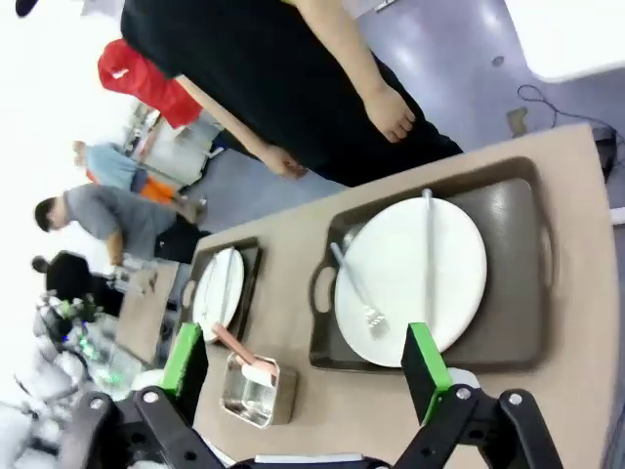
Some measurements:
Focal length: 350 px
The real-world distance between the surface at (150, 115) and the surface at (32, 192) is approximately 1.95 m.
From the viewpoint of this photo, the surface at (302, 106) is 0.77 m away.
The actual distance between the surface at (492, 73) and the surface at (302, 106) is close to 1.29 m.
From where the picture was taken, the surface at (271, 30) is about 0.63 m away.
